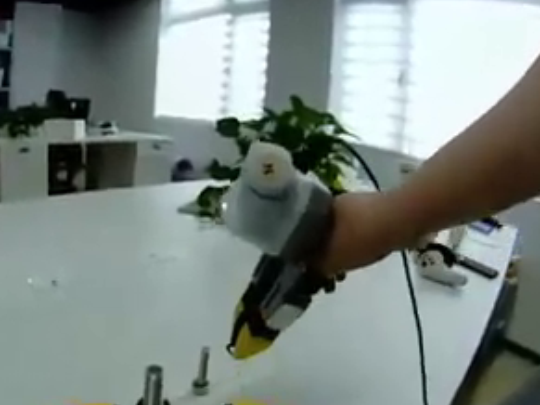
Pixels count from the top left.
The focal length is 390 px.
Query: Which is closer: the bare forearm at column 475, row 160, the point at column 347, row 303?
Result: the bare forearm at column 475, row 160
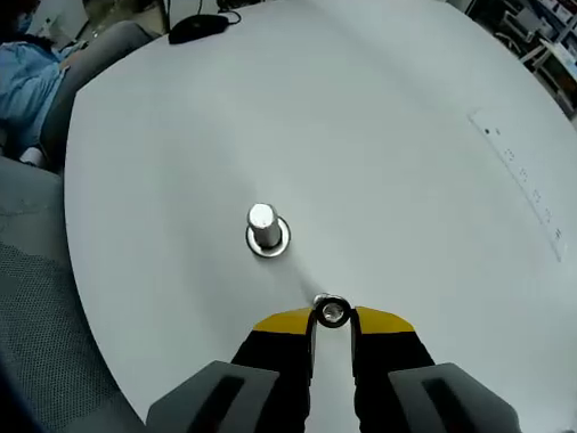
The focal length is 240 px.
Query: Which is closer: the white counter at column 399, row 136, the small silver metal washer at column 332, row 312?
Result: the small silver metal washer
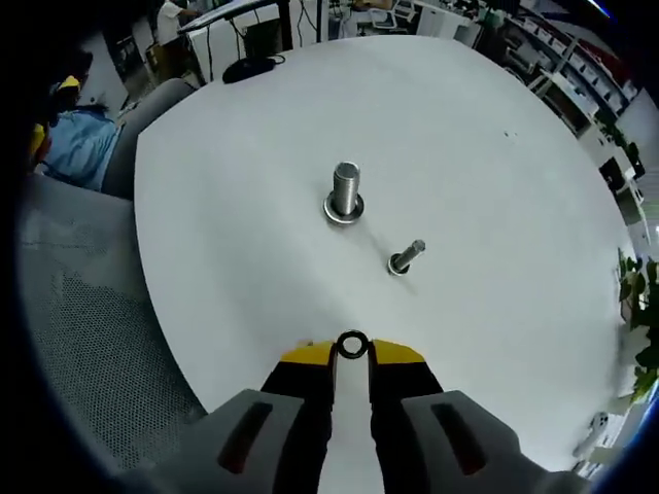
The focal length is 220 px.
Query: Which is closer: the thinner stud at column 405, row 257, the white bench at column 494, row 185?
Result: the thinner stud
